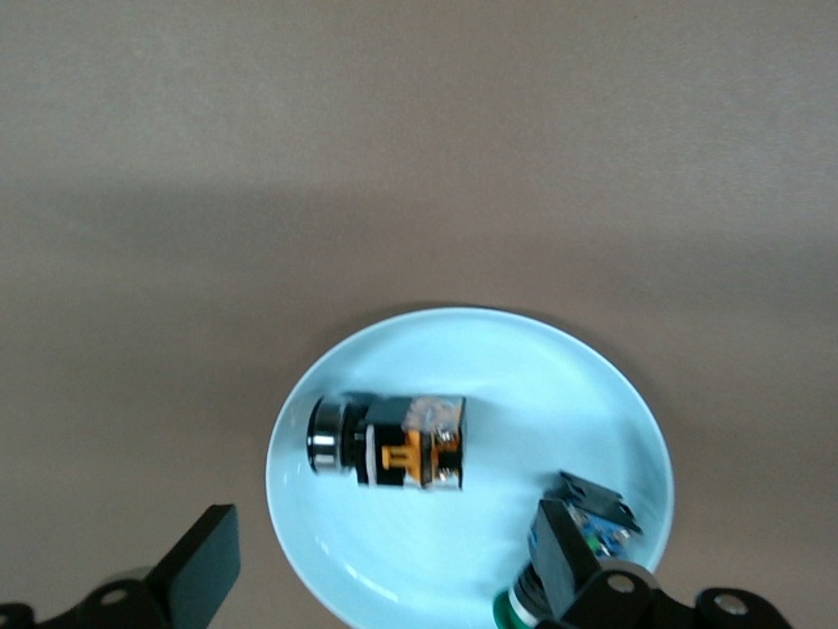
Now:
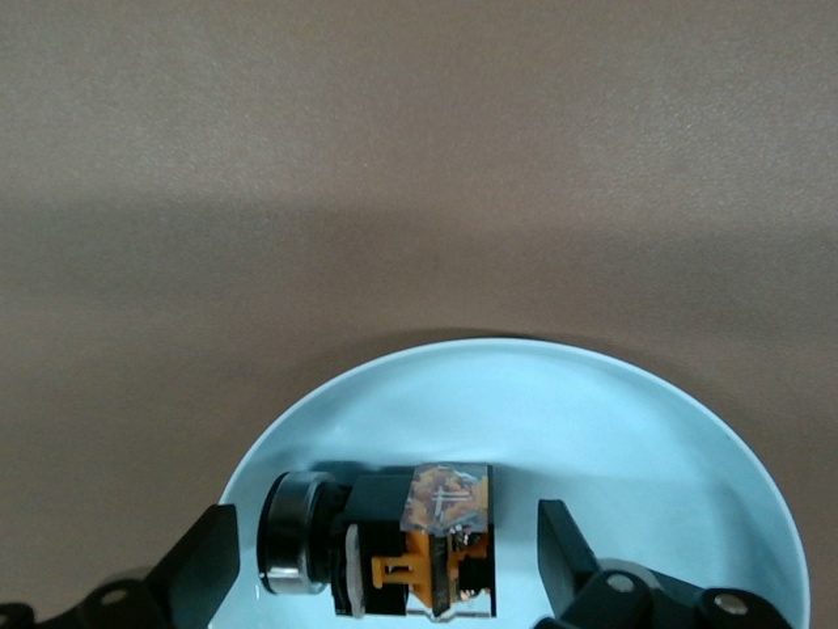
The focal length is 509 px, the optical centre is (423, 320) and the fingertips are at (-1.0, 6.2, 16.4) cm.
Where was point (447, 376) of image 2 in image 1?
[437, 333]
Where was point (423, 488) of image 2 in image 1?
[418, 408]
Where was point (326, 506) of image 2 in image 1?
[352, 417]
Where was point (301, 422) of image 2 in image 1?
[334, 362]
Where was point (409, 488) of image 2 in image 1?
[408, 408]
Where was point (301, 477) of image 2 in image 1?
[334, 400]
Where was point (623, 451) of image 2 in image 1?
[558, 392]
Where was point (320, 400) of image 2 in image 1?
[348, 347]
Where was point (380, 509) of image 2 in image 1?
[388, 418]
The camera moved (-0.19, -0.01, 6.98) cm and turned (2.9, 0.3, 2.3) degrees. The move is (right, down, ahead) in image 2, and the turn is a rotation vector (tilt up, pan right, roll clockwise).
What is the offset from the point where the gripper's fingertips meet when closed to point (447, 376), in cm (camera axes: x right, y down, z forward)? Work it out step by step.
Same point in image 1: (437, 333)
Lens distortion: small
Corrected for the turn = (437, 333) rotated by (-2.9, -0.3, -2.3) degrees = (435, 358)
Disparity in y = 358 − 376 = -18 px
Pixels from centre = 358 − 320 = 38 px
Depth = (focal length × move down − pixels from centre × move ahead) / disparity = (509 × (-0.01) − 38 × 6.98) / (-18) = (-5.09 − 265.24) / (-18) = -270.33 / (-18) = 15.0 cm
Right of the camera = (x − centre x) × depth / focal length = (447 − 423) × 15.0 / 509 = 0.7 cm
Down from the camera = (y − centre y) × depth / focal length = (376 − 320) × 15.0 / 509 = 1.7 cm
From the fingertips = (right, down, depth) − fingertips = (0.7, 1.7, 15.0) − (-1.0, 6.2, 16.4) = (1.7, -4.5, -1.4) cm
Would closing now pinch that exact spot? no
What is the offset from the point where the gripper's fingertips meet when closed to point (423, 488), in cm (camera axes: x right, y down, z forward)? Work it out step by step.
Same point in image 1: (418, 408)
Lens distortion: small
Corrected for the turn = (418, 408) rotated by (-2.9, -0.3, -2.3) degrees = (419, 435)
Disparity in y = 435 − 488 = -53 px
Pixels from centre = 435 − 320 = 115 px
Depth = (focal length × move down − pixels from centre × move ahead) / disparity = (509 × (-0.01) − 115 × 6.98) / (-53) = (-5.09 − 802.7) / (-53) = -807.79 / (-53) = 15.2 cm
Right of the camera = (x − centre x) × depth / focal length = (423 − 423) × 15.2 / 509 = 0.0 cm
Down from the camera = (y − centre y) × depth / focal length = (488 − 320) × 15.2 / 509 = 5.0 cm
From the fingertips = (right, down, depth) − fingertips = (0.0, 5.0, 15.2) − (-1.0, 6.2, 16.4) = (1.0, -1.2, -1.2) cm
Would closing now pinch that exact spot? maybe
